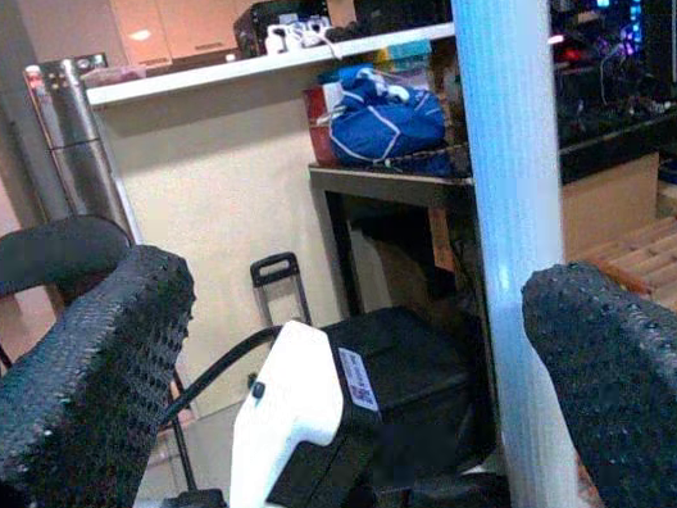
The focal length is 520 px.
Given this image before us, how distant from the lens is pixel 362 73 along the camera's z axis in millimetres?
1336

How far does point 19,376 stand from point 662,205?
1.450m

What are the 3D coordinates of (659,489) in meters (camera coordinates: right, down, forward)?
(0.041, 0.030, 0.068)

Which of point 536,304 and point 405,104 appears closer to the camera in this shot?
point 536,304

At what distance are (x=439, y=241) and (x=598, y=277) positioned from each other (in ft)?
3.855

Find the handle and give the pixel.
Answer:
(507,189)

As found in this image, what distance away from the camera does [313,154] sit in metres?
1.588

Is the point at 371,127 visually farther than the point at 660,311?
Yes

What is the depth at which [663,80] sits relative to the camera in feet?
3.707

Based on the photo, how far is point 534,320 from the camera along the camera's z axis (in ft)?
0.324

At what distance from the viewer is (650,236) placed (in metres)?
1.074

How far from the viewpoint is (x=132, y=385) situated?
7.5cm

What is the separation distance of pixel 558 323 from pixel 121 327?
7.1cm

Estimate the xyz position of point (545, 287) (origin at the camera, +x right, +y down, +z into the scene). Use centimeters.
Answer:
(3.9, 0.6, 9.7)

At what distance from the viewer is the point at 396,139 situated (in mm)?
1285

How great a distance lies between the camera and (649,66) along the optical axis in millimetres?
1137

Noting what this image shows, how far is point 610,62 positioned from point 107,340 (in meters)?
1.399

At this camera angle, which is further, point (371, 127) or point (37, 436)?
point (371, 127)
